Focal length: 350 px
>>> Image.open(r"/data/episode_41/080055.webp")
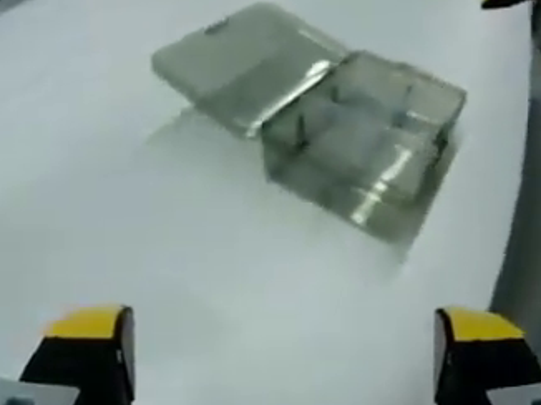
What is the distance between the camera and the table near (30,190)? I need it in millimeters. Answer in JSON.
{"result_mm": 271}

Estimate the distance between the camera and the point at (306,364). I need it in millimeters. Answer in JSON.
{"result_mm": 188}

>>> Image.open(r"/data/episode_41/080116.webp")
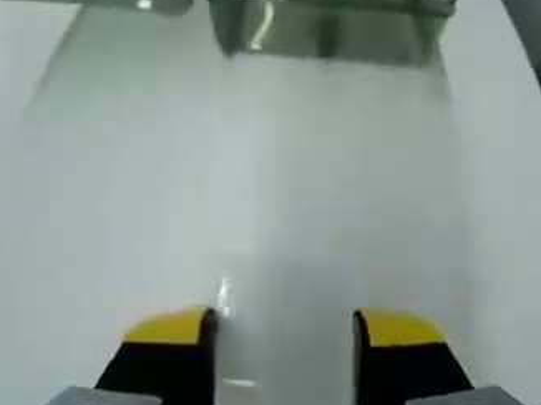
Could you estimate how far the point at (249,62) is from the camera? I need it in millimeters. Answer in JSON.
{"result_mm": 172}

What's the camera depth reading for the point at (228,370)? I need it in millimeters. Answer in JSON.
{"result_mm": 125}

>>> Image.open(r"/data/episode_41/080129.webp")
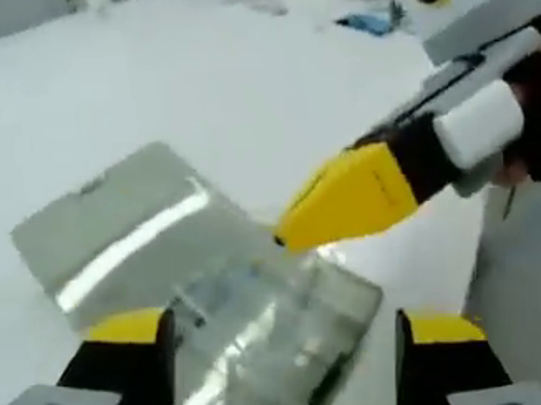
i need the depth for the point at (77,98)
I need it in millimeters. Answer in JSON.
{"result_mm": 495}

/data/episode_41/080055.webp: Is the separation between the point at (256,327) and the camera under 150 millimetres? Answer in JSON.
{"result": false}

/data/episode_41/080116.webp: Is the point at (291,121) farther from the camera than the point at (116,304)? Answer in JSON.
{"result": true}

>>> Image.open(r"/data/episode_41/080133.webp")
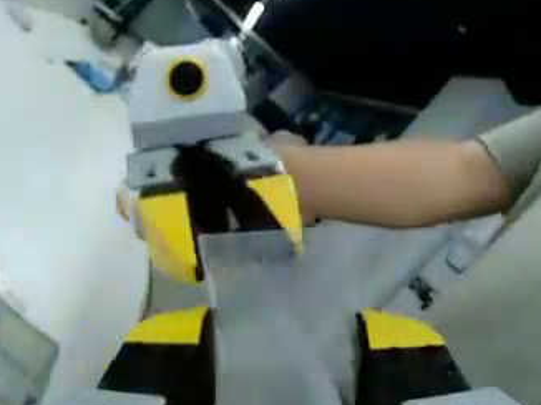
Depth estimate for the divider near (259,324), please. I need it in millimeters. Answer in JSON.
{"result_mm": 109}

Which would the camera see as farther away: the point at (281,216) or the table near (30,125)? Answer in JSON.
{"result": "table near (30,125)"}

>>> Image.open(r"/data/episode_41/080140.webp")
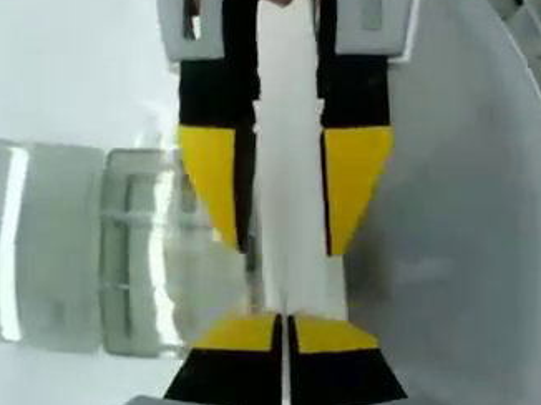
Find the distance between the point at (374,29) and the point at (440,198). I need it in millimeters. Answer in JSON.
{"result_mm": 220}

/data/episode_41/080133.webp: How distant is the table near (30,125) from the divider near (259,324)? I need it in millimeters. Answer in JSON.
{"result_mm": 590}

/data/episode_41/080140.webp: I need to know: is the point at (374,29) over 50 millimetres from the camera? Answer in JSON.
{"result": true}

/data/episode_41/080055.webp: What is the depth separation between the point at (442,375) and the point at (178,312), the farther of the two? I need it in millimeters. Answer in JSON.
{"result_mm": 125}

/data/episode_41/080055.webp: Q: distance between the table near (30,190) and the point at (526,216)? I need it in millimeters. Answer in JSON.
{"result_mm": 457}

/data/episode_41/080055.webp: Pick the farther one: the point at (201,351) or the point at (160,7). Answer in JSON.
{"result": "point at (160,7)"}

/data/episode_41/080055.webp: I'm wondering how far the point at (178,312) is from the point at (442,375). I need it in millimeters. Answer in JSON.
{"result_mm": 164}

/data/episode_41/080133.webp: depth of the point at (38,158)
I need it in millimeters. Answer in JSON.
{"result_mm": 463}

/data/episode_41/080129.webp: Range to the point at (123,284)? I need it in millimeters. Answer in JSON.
{"result_mm": 236}

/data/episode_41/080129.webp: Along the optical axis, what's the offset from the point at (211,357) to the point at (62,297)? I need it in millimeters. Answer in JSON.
{"result_mm": -37}

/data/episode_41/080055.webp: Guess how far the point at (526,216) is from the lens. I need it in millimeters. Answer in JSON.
{"result_mm": 263}

